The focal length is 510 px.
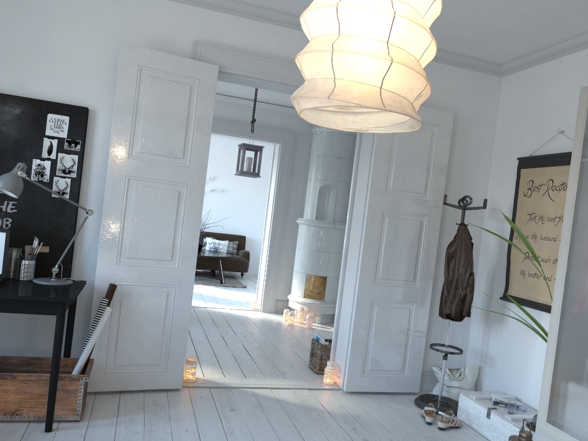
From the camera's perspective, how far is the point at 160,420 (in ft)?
10.3

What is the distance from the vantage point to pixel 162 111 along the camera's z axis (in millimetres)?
3472

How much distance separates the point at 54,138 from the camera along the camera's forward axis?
11.0ft

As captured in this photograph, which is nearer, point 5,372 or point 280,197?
point 5,372

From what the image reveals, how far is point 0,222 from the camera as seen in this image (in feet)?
10.8

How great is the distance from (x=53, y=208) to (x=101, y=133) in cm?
60

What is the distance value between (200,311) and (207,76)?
145 inches

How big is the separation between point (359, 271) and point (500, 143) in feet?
5.42

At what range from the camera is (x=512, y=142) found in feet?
13.6

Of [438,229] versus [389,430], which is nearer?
[389,430]

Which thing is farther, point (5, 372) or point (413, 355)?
point (413, 355)

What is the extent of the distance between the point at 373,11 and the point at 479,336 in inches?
148

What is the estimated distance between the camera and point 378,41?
1106 mm

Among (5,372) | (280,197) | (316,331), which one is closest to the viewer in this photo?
(5,372)

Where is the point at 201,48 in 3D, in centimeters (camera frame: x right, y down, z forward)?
(-66, -129, 361)

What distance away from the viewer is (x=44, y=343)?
3.46m

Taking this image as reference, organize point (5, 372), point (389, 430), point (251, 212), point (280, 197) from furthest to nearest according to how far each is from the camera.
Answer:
point (251, 212) → point (280, 197) → point (389, 430) → point (5, 372)

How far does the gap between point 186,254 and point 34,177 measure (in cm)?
111

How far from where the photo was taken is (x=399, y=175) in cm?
406

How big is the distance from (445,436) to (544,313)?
1128 mm

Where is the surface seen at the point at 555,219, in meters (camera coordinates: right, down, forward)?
(1.85, -0.07, 3.60)

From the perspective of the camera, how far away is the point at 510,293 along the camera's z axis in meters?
3.97

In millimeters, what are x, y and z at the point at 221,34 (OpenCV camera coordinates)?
(-521, -1412, 3683)
